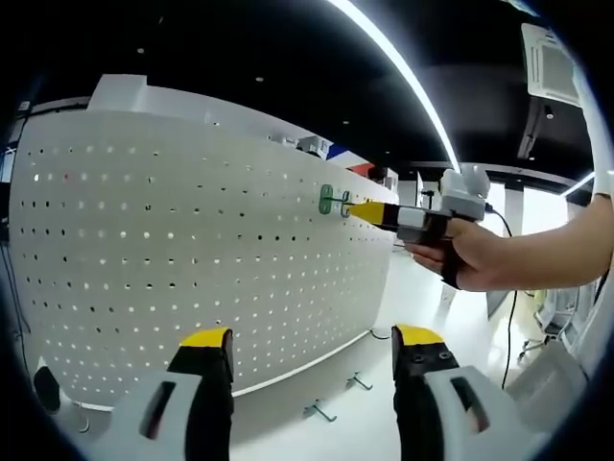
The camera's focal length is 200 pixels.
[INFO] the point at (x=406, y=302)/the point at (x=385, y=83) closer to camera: point at (x=406, y=302)
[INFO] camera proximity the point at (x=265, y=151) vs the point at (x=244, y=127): point at (x=265, y=151)
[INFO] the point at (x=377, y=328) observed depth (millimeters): 509
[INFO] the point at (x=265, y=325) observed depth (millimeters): 257
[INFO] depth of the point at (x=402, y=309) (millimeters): 649
